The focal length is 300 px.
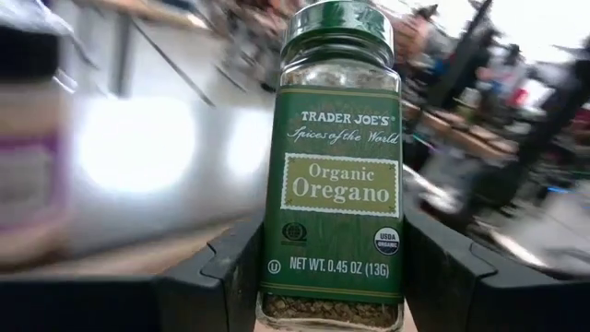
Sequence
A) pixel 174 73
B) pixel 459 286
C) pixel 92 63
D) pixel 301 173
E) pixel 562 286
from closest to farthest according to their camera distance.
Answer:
pixel 562 286, pixel 459 286, pixel 301 173, pixel 92 63, pixel 174 73

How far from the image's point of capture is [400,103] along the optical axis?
0.315 ft

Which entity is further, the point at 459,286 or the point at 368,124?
the point at 368,124

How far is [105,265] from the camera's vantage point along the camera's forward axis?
0.903 ft

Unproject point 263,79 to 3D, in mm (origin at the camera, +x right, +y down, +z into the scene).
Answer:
(-420, -1098, 3701)

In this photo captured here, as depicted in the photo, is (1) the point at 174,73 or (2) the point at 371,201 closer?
(2) the point at 371,201

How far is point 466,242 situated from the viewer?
74mm

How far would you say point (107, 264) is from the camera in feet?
0.909

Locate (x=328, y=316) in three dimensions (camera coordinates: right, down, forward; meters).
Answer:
(0.008, 0.039, 0.079)

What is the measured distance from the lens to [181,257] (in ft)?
1.033

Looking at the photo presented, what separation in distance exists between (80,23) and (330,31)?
3.581m

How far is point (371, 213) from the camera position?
3.33 inches

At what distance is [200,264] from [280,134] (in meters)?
0.044

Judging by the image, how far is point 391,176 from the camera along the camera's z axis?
8.7 centimetres

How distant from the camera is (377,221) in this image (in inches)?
3.31

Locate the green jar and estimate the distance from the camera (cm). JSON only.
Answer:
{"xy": [336, 166], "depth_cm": 8.8}

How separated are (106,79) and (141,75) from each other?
0.385 meters

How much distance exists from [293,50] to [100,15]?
3.811m
